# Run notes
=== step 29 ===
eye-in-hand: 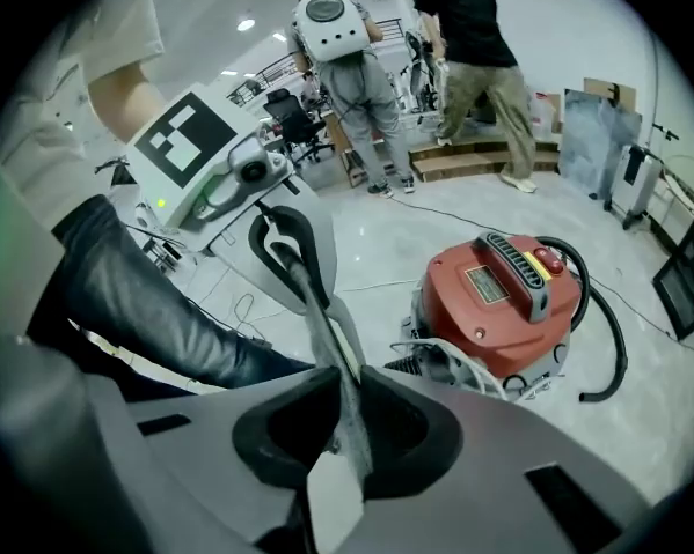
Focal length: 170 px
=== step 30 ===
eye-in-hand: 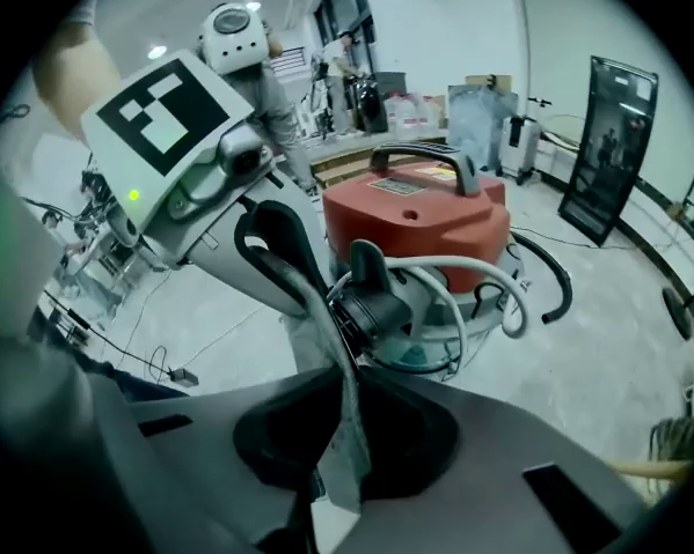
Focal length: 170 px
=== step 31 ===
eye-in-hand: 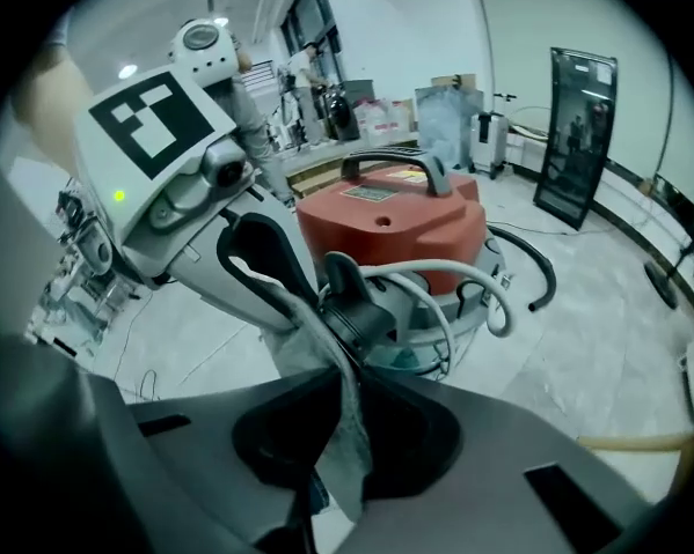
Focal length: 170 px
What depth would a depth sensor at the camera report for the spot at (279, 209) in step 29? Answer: 13.2 cm
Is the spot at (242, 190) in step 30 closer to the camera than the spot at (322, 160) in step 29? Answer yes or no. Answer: yes
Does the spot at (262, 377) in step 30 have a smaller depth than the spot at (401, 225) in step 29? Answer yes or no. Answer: yes
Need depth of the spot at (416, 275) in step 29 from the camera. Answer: 78.0 cm
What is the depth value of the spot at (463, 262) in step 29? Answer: 23.2 cm
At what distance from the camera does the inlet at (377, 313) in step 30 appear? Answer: 12.8 cm
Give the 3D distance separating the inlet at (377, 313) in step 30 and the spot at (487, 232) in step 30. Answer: 12.3 cm
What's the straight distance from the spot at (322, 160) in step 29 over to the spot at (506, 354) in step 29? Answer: 289.1 cm
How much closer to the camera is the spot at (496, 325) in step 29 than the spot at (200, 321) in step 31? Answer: 56.3 cm
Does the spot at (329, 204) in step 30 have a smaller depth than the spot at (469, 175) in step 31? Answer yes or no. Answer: yes
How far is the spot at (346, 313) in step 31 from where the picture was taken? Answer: 12.9 cm
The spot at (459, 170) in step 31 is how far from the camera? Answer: 138.3 cm
